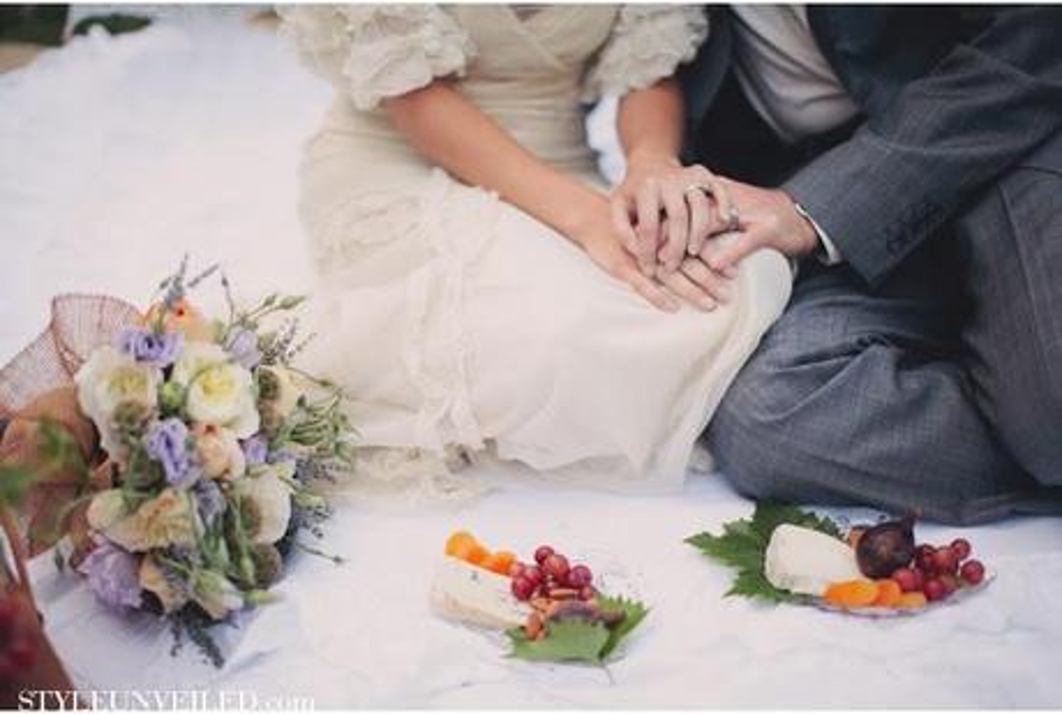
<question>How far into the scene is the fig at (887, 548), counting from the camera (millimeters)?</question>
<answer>About 1688 mm from the camera.</answer>
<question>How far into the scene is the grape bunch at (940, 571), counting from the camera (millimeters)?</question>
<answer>About 1698 mm from the camera.</answer>
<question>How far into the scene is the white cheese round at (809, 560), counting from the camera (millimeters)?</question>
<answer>About 1693 mm from the camera.</answer>
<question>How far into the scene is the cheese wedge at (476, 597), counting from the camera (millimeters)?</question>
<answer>About 1662 mm from the camera.</answer>
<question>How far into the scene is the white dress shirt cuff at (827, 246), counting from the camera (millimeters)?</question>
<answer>About 1882 mm from the camera.</answer>
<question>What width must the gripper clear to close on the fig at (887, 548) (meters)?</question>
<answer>Around 0.046 m, I'd say.</answer>
